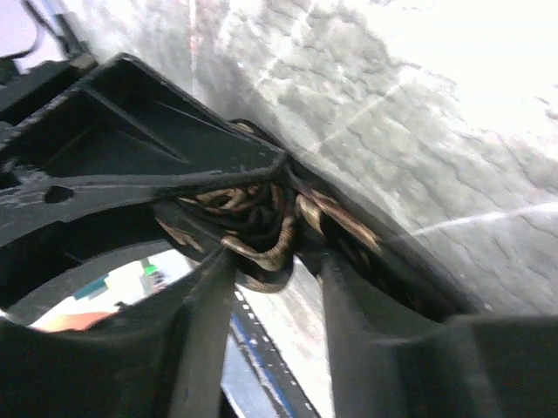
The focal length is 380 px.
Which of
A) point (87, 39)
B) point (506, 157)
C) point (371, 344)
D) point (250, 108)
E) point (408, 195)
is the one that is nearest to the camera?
point (371, 344)

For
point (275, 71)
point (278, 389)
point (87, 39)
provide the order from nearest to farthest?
1. point (275, 71)
2. point (278, 389)
3. point (87, 39)

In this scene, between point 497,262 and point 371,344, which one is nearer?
point 371,344

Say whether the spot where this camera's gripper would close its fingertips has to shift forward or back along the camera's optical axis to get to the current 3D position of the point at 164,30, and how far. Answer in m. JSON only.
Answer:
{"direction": "forward", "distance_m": 0.072}

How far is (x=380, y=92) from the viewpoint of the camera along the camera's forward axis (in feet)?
0.337

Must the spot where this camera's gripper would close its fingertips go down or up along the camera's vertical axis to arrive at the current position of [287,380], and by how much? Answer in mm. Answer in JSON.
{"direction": "down", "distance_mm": 126}

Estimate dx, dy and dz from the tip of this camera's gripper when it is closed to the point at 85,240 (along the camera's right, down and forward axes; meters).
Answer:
(-0.083, -0.004, 0.015)

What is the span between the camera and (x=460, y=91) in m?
0.083

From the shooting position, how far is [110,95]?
0.151 m

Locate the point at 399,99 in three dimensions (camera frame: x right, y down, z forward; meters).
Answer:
(0.032, -0.029, 0.098)

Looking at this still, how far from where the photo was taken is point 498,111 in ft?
0.254

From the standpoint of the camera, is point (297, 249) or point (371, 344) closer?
point (371, 344)

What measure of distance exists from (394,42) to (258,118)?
0.085 m

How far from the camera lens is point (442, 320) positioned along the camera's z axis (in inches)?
4.52

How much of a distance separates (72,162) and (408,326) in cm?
13.0

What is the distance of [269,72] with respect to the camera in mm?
145

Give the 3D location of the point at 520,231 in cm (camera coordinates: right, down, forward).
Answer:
(5.5, 0.5, 8.4)

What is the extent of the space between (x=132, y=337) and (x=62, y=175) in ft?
0.336

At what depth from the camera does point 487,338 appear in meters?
0.031

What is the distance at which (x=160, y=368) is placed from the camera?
64 millimetres

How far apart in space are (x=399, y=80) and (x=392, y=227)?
0.048 m

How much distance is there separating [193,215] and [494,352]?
0.413ft

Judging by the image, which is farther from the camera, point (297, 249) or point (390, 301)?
point (297, 249)

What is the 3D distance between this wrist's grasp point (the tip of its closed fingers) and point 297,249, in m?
0.011

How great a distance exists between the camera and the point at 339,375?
85 mm

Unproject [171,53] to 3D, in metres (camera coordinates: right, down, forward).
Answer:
(-0.065, -0.093, 0.228)
